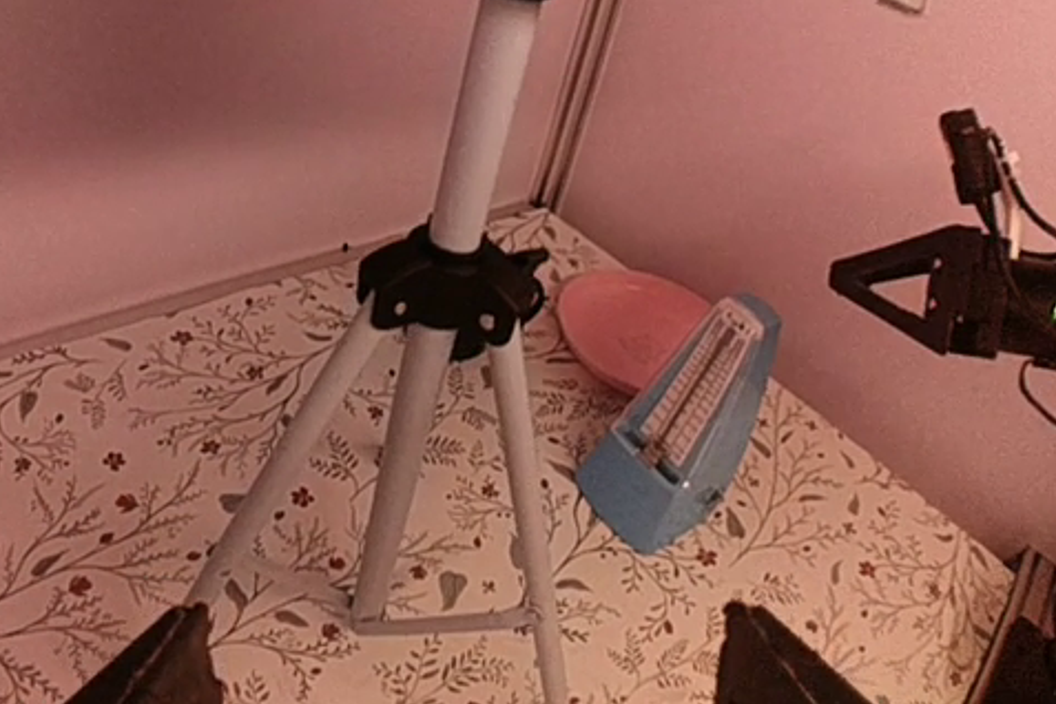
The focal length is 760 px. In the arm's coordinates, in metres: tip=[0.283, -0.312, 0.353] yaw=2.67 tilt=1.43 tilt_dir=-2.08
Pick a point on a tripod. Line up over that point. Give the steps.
Tripod: pixel (466, 191)
Going straight down, the gripper lands: below the picture
Error right in the picture ≈ 0.006 m
Error up in the picture ≈ 0.175 m
Picture right, in the arm's axes = (cos(yaw), sin(yaw)) = (cos(2.67), sin(2.67)) = (-0.891, 0.454)
Picture up, in the arm's axes = (-sin(yaw), cos(yaw)) = (-0.454, -0.891)
Move = error right × picture right + error up × picture up = 0.006 × (-0.891, 0.454) + 0.175 × (-0.454, -0.891) = (-0.085, -0.153) m
New position = tip + move = (0.283, -0.312) + (-0.085, -0.153) = (0.198, -0.465) m
Distance to move = √((-0.085)² + (-0.153)²) = 0.175 m
Lined up before moving (within 0.02 m)? 0.175 ≥ 0.02, so no
